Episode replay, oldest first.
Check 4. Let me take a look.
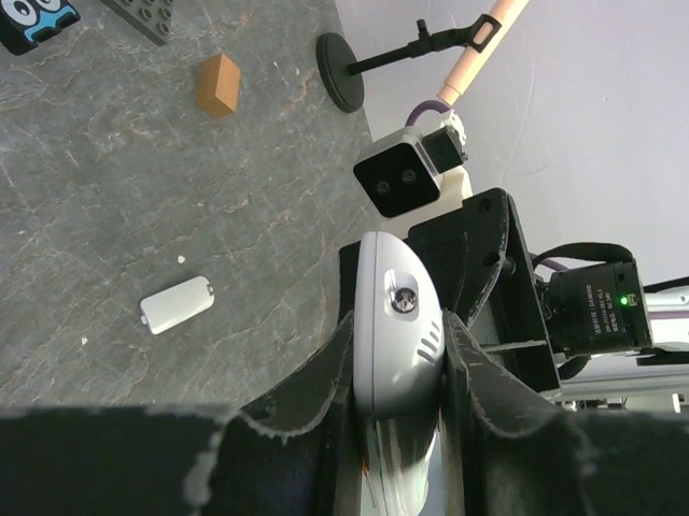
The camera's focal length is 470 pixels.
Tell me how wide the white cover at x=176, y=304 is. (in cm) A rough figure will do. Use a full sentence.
The width across the white cover at x=176, y=304 works out to 3 cm.
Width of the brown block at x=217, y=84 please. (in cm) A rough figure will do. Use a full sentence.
Side to side, the width of the brown block at x=217, y=84 is about 3 cm.
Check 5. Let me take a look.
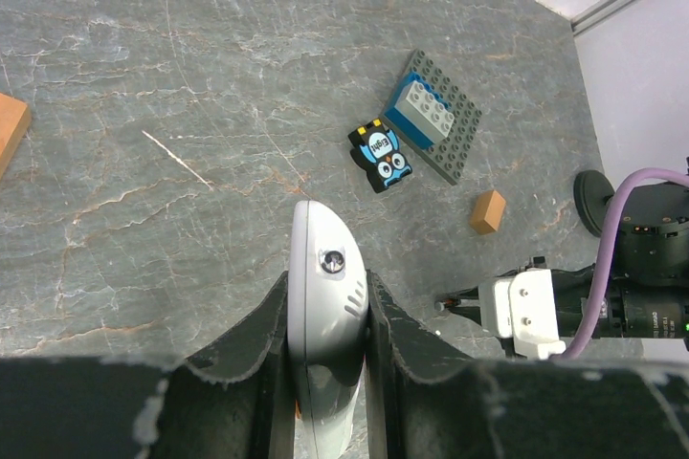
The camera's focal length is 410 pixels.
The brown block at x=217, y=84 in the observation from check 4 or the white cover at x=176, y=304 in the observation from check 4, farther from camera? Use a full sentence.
Ranking the brown block at x=217, y=84 in the observation from check 4 and the white cover at x=176, y=304 in the observation from check 4 by depth, the farther comes out as the brown block.
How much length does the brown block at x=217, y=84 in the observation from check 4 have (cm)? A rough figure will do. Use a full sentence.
Measured along its longest side, the brown block at x=217, y=84 in the observation from check 4 is about 6 cm.
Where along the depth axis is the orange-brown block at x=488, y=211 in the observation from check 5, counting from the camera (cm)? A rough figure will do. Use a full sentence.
Seen from the camera, the orange-brown block at x=488, y=211 in the observation from check 5 lies at a depth of 50 cm.
